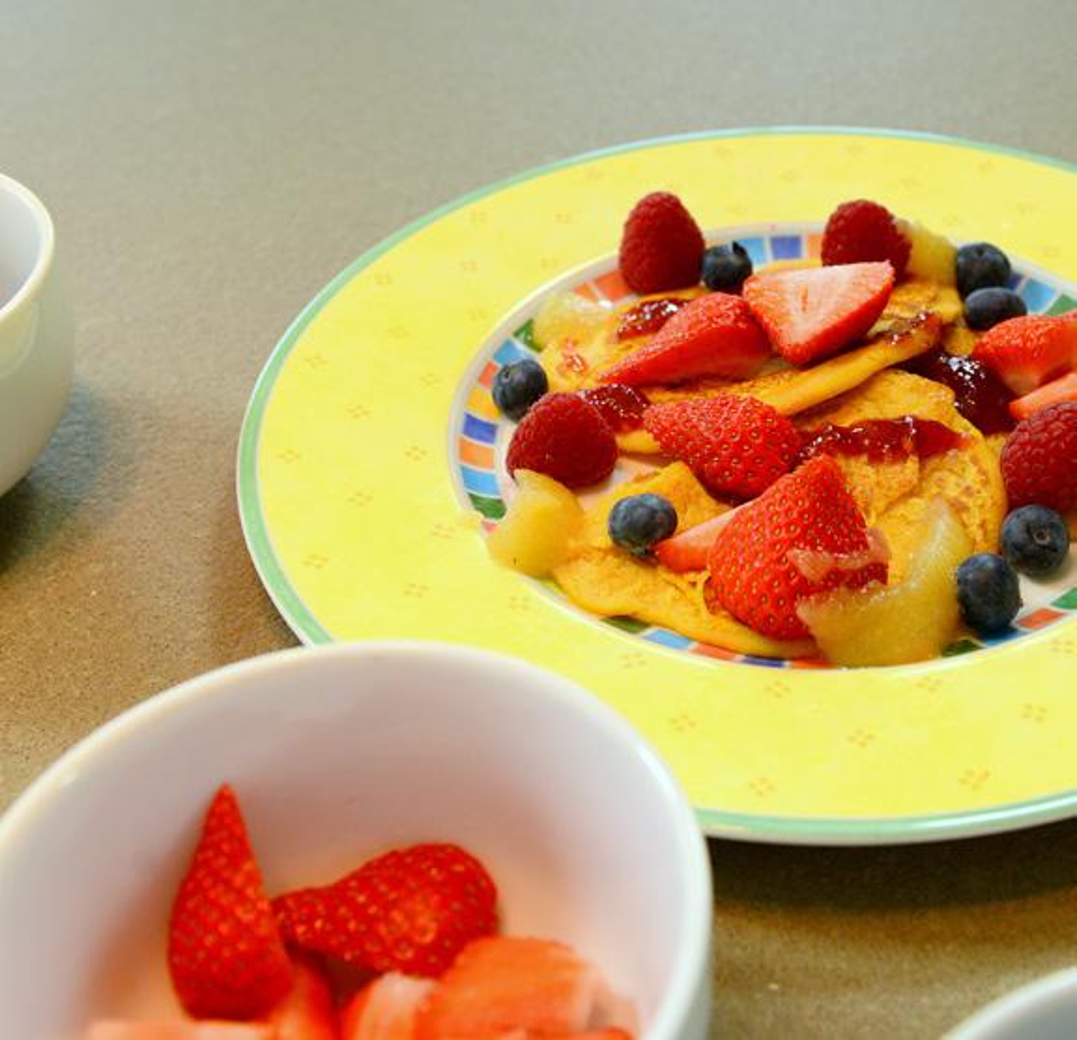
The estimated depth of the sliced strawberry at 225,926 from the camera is 355 mm.
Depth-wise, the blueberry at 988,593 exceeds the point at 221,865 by 102 mm.
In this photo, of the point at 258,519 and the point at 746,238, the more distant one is the point at 746,238.
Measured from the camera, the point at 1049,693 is 433 mm away.
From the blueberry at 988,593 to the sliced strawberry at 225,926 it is 182 mm.
